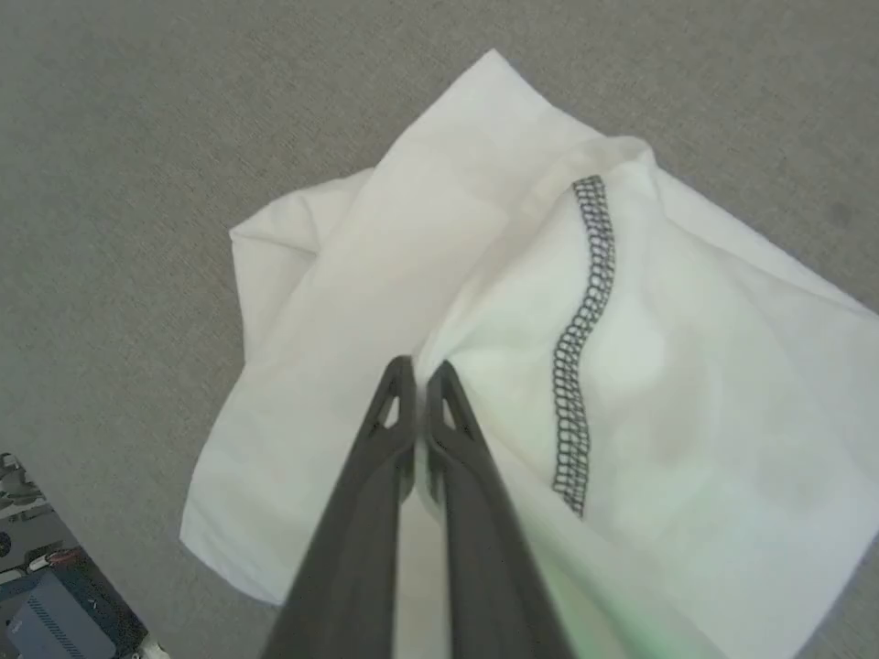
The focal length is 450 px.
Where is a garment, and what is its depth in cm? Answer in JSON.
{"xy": [706, 404], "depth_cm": 14.1}
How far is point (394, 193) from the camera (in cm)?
17.0
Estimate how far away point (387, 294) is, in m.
0.17
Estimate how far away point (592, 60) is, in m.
0.19
